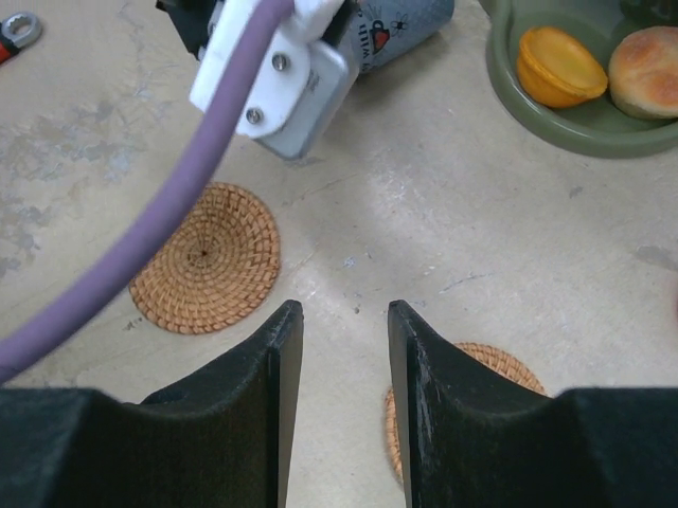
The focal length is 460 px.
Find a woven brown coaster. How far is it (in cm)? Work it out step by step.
Pixel: (201, 285)
Endpoints: (166, 329), (265, 206)
Span in the image = sqrt((265 - 166)^2 + (329 - 206)^2) = 158 px
True span ≈ 10.4 cm
Distance = focal length * true span / span in the image = 460 * 10.4 / 158 = 30.3 cm
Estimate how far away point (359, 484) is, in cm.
26.4
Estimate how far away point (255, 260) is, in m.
0.305
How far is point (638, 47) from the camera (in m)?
0.291
